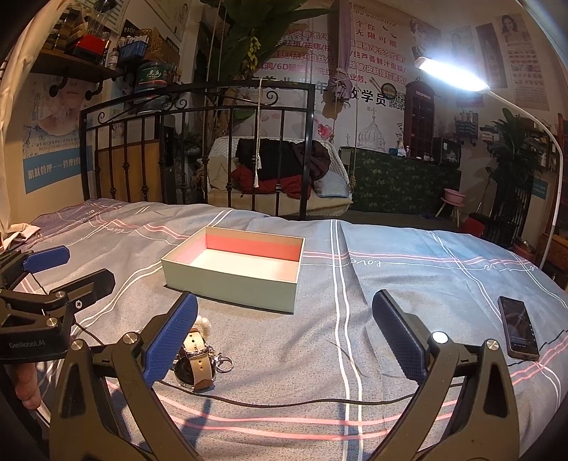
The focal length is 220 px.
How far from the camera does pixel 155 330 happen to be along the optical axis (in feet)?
0.222

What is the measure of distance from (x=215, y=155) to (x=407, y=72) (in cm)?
296.6

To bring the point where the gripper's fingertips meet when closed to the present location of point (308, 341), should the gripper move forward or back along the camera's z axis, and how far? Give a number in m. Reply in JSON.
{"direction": "forward", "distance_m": 0.084}

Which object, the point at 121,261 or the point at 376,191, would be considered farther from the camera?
the point at 376,191

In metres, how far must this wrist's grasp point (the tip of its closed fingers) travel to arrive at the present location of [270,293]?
0.143

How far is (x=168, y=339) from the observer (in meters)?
0.071

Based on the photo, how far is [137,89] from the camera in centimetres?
102.3

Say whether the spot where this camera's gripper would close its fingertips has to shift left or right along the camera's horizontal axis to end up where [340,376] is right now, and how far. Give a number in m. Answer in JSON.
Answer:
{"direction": "right", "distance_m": 0.053}

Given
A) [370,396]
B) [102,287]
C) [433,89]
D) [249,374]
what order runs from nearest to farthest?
[102,287], [370,396], [249,374], [433,89]

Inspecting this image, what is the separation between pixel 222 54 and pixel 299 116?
1254 mm

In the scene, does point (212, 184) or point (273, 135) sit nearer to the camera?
point (212, 184)

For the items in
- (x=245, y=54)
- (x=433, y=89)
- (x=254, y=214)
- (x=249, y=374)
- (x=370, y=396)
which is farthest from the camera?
(x=433, y=89)

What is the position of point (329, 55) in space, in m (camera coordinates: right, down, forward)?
(0.602, -2.252, 2.126)

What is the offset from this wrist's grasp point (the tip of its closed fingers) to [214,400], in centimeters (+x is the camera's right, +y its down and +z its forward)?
(-5.8, 10.6, 0.4)

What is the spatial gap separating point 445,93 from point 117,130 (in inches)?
166.06

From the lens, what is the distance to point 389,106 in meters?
2.410

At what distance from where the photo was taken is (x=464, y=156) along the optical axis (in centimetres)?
227.0

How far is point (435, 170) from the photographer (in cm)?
233.7

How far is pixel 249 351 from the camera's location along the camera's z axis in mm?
201

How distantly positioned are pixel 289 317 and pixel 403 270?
9.21 inches

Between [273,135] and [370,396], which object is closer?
[370,396]

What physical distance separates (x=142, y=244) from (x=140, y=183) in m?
0.720

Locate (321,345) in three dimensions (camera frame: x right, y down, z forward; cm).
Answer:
(4.1, 12.5, 20.8)

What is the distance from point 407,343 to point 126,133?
3.978ft

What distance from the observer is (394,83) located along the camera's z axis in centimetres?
228.1

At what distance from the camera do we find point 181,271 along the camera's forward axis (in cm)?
27.8

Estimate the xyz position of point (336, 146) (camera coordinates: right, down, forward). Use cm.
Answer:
(66.9, -104.5, 257.9)
